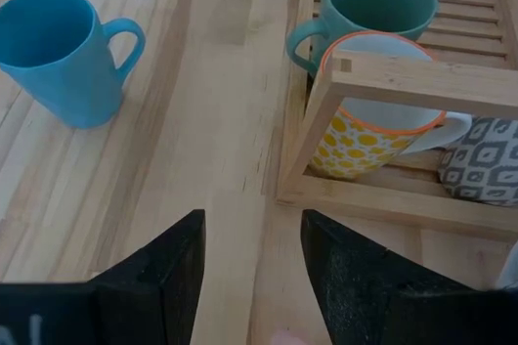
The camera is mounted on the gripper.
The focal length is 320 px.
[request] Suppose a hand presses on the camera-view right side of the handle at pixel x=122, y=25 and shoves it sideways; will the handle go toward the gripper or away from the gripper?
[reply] away from the gripper
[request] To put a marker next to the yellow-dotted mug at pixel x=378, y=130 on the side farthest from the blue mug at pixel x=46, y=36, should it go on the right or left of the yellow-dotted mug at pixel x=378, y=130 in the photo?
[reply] right
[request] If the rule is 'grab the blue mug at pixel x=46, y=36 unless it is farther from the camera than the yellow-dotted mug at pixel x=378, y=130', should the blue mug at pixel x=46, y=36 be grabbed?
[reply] no
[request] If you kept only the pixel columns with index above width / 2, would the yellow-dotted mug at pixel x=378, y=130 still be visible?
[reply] yes
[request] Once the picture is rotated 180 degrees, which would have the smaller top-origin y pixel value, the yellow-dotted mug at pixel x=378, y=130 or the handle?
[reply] the yellow-dotted mug
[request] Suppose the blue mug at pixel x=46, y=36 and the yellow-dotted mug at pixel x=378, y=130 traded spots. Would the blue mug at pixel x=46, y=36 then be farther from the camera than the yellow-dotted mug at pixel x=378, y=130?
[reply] no
